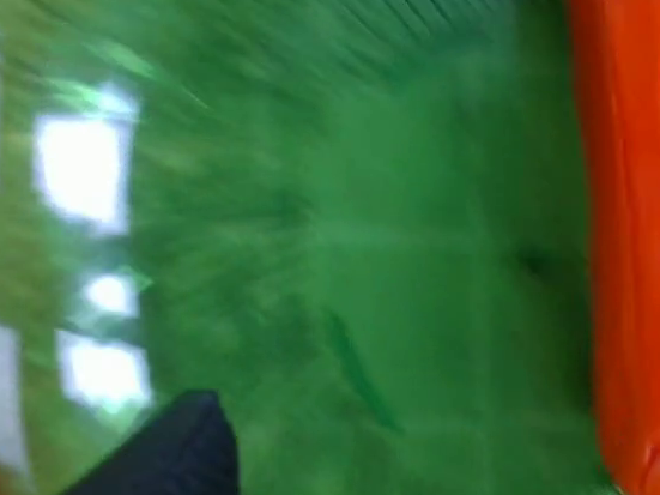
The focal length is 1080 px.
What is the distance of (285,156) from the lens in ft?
0.759

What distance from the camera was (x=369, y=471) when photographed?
0.236 metres

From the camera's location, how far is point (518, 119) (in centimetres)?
24.4

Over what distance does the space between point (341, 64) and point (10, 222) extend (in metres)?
0.074

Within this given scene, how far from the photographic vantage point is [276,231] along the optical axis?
0.231 m

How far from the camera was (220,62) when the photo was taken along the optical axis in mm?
231

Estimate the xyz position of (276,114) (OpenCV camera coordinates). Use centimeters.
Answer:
(-1.1, -2.8, 23.2)

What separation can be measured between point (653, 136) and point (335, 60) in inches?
2.77

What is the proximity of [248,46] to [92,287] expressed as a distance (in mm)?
59

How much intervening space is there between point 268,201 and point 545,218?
0.064 metres

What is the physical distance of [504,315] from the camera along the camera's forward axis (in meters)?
0.244

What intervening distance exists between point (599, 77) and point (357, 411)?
0.089m

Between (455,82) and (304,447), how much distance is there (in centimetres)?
8.6

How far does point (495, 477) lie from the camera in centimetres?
24.2

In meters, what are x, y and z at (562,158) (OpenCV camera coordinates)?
(0.054, -0.021, 0.247)

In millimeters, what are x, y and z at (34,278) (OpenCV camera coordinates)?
(-56, 6, 219)

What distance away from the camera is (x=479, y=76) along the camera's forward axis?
0.242 meters

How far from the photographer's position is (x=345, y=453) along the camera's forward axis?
0.234 metres
